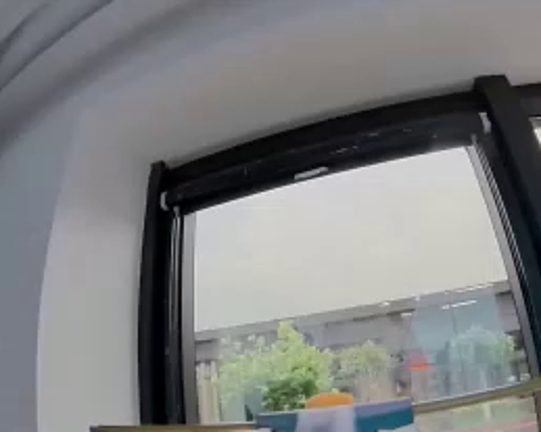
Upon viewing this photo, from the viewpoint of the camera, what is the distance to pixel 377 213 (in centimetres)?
74.1

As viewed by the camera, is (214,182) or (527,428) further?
(214,182)

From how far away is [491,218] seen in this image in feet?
1.949

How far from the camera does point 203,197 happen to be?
0.832 meters

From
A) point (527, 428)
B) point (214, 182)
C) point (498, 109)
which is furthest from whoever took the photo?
point (214, 182)

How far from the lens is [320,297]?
0.715 metres

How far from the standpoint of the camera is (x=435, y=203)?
0.694 meters

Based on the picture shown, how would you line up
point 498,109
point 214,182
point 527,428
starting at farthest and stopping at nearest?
point 214,182 > point 498,109 > point 527,428

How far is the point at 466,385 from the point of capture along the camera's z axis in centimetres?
50.7

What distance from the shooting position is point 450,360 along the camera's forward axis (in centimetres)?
54.3

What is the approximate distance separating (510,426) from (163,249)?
3.012 ft

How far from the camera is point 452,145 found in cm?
65.5

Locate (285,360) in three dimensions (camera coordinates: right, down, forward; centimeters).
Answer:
(2.8, 33.7, 68.8)

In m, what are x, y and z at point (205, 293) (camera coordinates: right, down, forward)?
(-0.180, 0.205, 0.840)

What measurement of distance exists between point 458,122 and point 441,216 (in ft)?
0.724

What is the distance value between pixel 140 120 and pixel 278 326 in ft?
2.000

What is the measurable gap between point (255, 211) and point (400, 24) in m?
0.567

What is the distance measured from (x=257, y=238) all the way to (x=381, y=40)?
1.808ft

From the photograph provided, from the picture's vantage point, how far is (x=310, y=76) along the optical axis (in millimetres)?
692

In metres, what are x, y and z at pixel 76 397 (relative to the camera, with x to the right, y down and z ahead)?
(-0.377, 0.316, 0.491)

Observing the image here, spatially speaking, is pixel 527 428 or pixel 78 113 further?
pixel 78 113

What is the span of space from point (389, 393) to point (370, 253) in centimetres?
32.6
